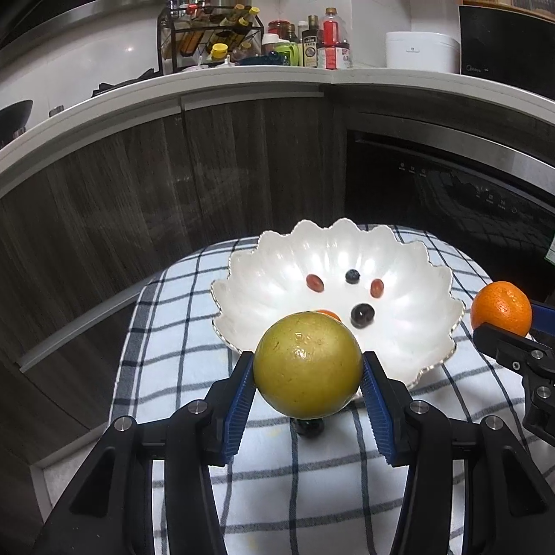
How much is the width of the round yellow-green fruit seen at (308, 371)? About 4.3cm.
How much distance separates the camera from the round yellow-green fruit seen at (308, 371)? Its depth is about 9.0cm.
